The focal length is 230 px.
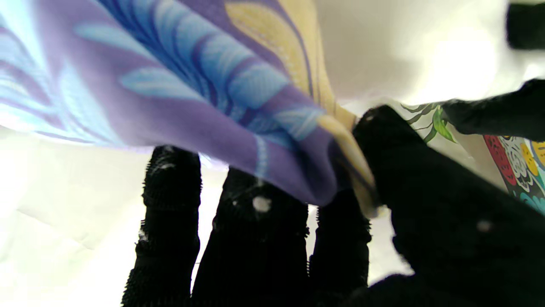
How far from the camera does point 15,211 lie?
48.9cm

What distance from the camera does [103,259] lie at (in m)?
0.514

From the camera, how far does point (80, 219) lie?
19.93 inches

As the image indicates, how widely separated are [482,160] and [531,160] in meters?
0.216

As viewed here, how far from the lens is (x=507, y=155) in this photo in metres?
0.828

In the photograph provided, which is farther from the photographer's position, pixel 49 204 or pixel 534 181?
pixel 534 181

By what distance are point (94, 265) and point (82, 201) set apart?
0.144 meters

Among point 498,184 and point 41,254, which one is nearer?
point 41,254

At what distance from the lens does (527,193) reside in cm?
80.7

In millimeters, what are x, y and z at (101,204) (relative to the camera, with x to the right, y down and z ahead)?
(-370, 109, 518)

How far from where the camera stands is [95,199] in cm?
51.6

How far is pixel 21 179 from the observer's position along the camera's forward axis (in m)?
0.498

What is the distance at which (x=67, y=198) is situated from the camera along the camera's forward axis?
0.507 meters

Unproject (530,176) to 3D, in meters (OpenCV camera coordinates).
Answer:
(0.956, 0.076, 0.823)

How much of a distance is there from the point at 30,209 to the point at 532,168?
59.93 inches

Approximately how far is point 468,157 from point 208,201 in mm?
891

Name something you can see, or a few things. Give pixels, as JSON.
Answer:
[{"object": "pillowcase", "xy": [205, 106]}]
